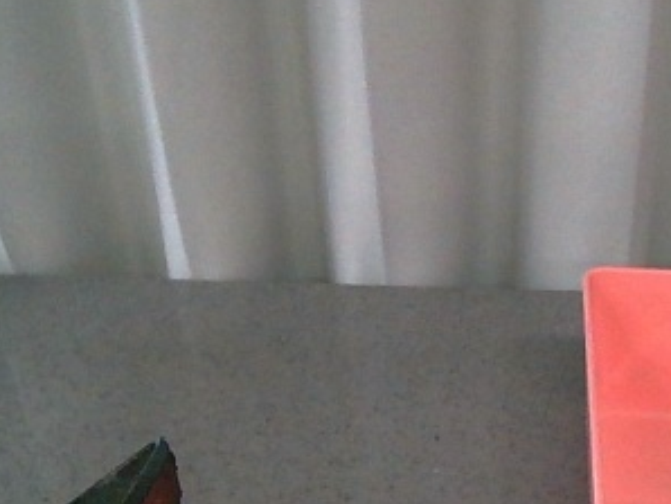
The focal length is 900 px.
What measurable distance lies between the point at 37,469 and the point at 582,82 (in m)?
0.444

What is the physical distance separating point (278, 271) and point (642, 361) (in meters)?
0.359

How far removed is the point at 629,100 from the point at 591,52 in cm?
4.4

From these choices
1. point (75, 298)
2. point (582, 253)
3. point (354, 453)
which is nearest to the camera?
point (354, 453)

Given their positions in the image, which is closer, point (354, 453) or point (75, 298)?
point (354, 453)

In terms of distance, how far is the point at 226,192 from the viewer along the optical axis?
0.753m

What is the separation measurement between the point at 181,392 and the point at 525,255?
0.290m

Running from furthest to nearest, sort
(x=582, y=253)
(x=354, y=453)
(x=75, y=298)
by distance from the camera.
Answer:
(x=75, y=298) > (x=582, y=253) > (x=354, y=453)

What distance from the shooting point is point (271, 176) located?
29.97 inches

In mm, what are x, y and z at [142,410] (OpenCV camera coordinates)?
(-126, 106, 618)

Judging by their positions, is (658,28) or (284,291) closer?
(658,28)

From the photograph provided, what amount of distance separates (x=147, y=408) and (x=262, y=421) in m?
0.081

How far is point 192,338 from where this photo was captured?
0.695 m

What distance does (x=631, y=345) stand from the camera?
21.36 inches

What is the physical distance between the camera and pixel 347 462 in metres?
0.553

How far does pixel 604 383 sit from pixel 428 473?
0.128m

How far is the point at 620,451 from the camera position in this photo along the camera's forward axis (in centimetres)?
53.2

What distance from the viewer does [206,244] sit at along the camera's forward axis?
769 millimetres

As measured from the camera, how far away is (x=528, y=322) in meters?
0.683

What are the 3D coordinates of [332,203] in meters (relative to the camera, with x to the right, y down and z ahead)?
(-0.001, -0.039, 0.732)

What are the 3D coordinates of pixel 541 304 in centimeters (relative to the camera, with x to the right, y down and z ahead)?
(16.6, 4.3, 70.6)

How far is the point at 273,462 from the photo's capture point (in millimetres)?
559

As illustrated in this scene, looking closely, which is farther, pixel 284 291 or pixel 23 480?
pixel 284 291
